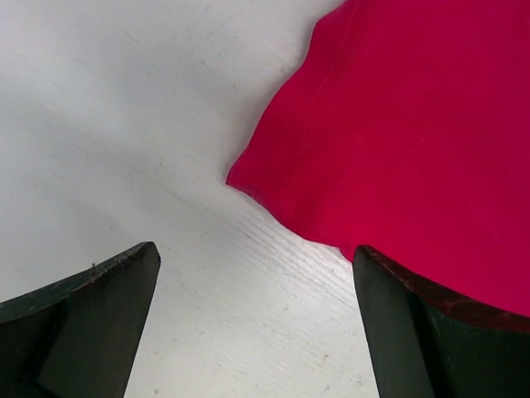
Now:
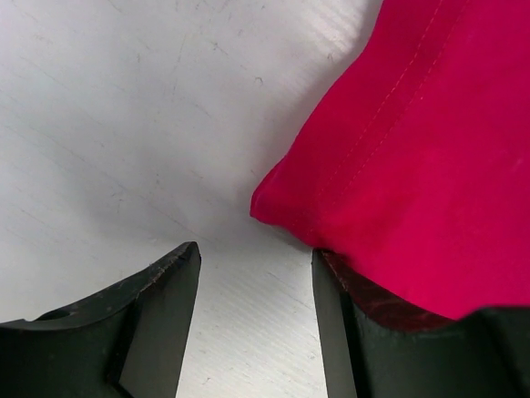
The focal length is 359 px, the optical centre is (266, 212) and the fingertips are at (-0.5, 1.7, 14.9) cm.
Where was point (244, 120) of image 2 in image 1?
[224, 116]
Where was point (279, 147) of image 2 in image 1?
[250, 135]
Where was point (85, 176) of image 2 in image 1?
[106, 162]
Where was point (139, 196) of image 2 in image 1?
[147, 176]
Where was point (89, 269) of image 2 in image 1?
[103, 239]
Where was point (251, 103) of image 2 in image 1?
[229, 103]
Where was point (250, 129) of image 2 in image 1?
[229, 122]
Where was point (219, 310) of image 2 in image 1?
[210, 268]
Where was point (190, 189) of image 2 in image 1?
[185, 169]
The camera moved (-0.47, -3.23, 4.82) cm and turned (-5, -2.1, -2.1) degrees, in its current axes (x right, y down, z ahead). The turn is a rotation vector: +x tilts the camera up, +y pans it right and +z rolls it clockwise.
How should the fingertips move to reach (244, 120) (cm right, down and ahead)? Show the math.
Same point in image 1: (224, 116)
Lens distortion: small
Corrected for the turn = (224, 116) rotated by (5, 2.1, 2.1) degrees = (241, 81)
Disparity in y = 81 - 120 = -39 px
Pixels from centre = 81 - 212 = -131 px
Depth = (focal length × move down - pixels from centre × move ahead) / disparity = (359 × (-3.23) - (-131) × 4.82) / (-39) = (-1159.57 - (-631.42)) / (-39) = -528.15 / (-39) = 13.5 cm
Right of the camera = (x - centre x) × depth / focal length = (244 - 266) × 13.5 / 359 = -0.8 cm
Down from the camera = (y - centre y) × depth / focal length = (120 - 212) × 13.5 / 359 = -3.5 cm
From the fingertips = (right, down, depth) - fingertips = (-0.8, -3.5, 13.5) - (-0.5, 1.7, 14.9) = (-0.3, -5.2, -1.4) cm
Between the fingers? no
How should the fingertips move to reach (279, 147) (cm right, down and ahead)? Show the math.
Same point in image 1: (250, 135)
Lens distortion: small
Corrected for the turn = (250, 135) rotated by (5, 2.1, 2.1) degrees = (266, 101)
Disparity in y = 101 - 147 = -46 px
Pixels from centre = 101 - 212 = -111 px
Depth = (focal length × move down - pixels from centre × move ahead) / disparity = (359 × (-3.23) - (-111) × 4.82) / (-46) = (-1159.57 - (-535.02)) / (-46) = -624.55 / (-46) = 13.6 cm
Right of the camera = (x - centre x) × depth / focal length = (279 - 266) × 13.6 / 359 = 0.5 cm
Down from the camera = (y - centre y) × depth / focal length = (147 - 212) × 13.6 / 359 = -2.5 cm
From the fingertips = (right, down, depth) - fingertips = (0.5, -2.5, 13.6) - (-0.5, 1.7, 14.9) = (1.0, -4.2, -1.3) cm
Between the fingers? no
